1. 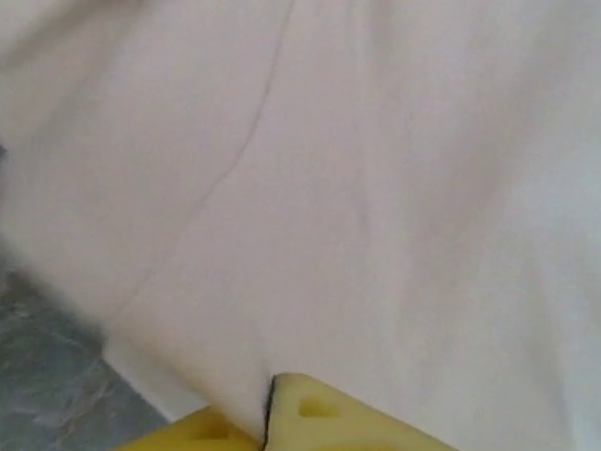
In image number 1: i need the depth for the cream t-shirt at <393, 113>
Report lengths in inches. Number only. 7.3
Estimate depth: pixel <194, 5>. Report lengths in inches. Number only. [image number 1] 6.1
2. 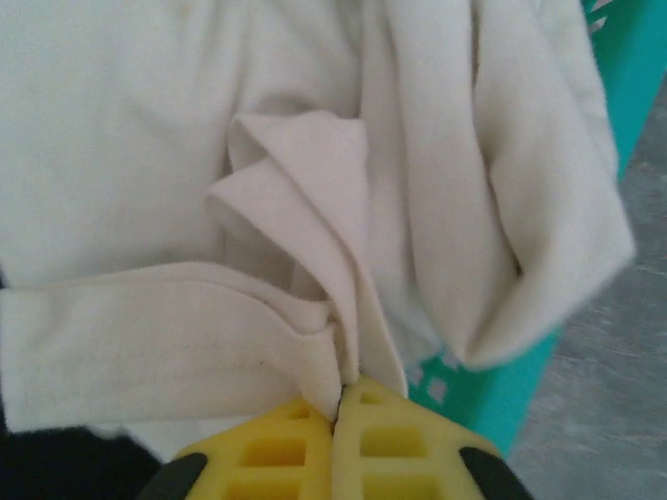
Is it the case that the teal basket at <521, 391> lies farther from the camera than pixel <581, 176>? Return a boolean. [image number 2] True
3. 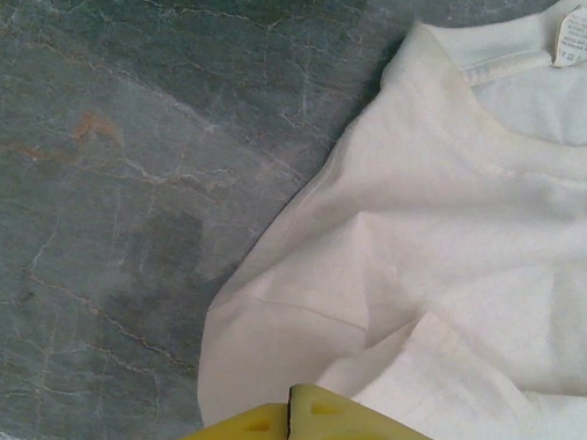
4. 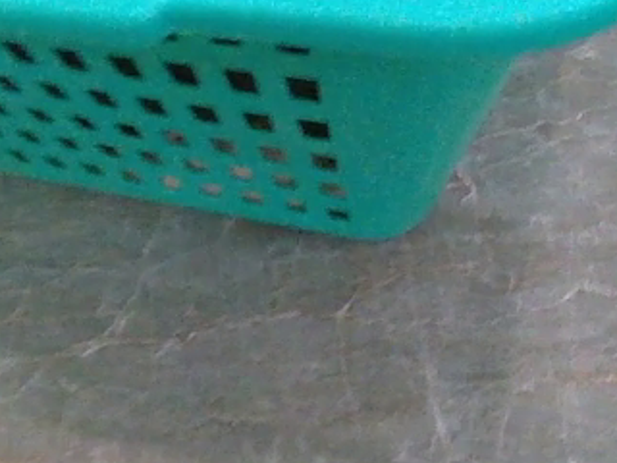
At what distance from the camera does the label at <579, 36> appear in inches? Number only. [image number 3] 9.7
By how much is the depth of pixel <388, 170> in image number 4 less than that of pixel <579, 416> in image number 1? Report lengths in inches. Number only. 3.0
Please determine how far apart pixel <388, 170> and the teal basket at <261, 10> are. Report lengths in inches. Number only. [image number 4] 2.6
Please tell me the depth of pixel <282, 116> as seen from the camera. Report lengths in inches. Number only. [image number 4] 5.4
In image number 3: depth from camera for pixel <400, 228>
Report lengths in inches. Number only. 8.2
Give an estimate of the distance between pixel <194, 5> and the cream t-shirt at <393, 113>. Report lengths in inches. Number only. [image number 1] 2.6
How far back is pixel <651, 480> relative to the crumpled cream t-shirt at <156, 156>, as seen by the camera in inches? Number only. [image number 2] 4.3
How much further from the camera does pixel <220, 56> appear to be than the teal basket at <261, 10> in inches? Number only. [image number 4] 1.2
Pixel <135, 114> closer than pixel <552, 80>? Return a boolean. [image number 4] True
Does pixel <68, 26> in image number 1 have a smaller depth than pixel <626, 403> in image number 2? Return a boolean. True
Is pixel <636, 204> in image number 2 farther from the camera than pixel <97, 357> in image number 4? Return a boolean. True
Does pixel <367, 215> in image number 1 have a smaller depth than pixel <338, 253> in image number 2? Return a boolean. False
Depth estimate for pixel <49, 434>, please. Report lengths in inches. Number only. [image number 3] 6.7
